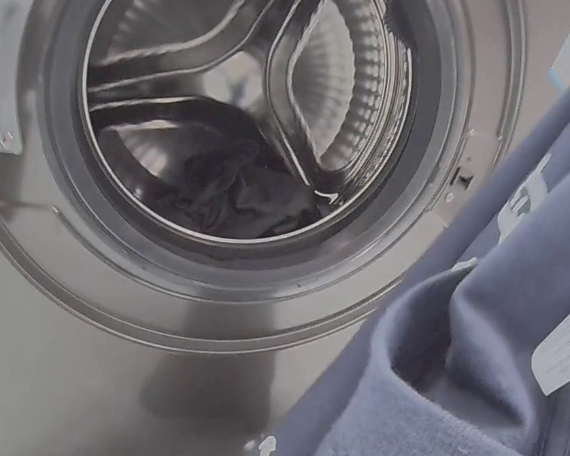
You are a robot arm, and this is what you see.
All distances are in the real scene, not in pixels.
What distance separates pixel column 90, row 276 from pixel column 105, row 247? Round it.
3 cm.

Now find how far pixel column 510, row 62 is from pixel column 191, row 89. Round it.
40 cm.

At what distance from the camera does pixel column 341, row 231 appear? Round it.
37 cm.

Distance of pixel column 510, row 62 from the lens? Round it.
28 cm.

